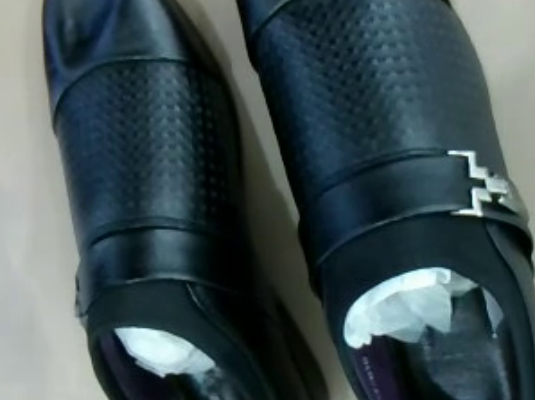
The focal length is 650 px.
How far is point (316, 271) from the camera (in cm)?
23.3
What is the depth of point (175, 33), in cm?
26.4
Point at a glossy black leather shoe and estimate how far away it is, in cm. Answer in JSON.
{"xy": [189, 332], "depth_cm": 22.9}
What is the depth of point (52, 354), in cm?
35.6
